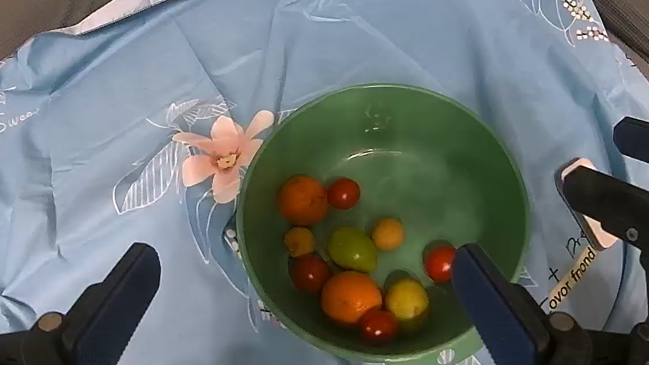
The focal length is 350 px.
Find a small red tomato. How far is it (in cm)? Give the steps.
Location: (310, 272)
Endpoints: (296, 287), (322, 259)
Size in pixels = √((322 − 296)² + (287 − 259)²) = 38 px
Physical size ≈ 3.0 cm
Depth = focal length × physical size ÷ size in pixels = 350 × 3.0 ÷ 38 = 27.6 cm
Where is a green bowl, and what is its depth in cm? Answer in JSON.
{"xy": [425, 163], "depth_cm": 30.8}
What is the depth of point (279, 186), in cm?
28.5
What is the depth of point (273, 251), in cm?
26.4
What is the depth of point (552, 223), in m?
0.275
